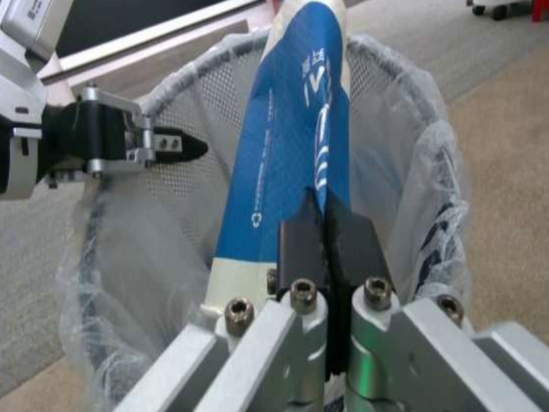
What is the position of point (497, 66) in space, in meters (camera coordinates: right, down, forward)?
(0.887, -0.415, 1.223)

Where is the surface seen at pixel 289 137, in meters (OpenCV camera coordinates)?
(0.007, -0.024, 0.152)

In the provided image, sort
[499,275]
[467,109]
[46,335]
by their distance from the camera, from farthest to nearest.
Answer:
[467,109]
[46,335]
[499,275]

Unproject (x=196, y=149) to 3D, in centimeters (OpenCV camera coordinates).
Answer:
(-6.5, -3.6, 27.6)

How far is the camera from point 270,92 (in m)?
0.166

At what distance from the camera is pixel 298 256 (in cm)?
10.0

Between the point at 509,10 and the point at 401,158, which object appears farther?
the point at 509,10

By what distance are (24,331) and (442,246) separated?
87.0cm

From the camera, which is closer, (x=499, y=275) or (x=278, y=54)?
(x=278, y=54)

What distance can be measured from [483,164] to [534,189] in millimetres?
131

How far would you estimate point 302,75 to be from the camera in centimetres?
14.9

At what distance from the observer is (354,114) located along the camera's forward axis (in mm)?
256

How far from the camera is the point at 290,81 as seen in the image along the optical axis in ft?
0.509

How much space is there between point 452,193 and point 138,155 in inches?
8.20

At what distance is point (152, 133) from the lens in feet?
0.799

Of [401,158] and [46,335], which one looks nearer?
[401,158]

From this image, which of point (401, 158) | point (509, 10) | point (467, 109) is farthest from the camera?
point (509, 10)

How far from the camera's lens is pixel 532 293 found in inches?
19.29

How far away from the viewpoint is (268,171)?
0.155m

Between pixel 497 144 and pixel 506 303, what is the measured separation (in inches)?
18.08

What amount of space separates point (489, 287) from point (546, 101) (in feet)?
2.273

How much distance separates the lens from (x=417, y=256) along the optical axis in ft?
0.628

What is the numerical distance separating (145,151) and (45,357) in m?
0.603
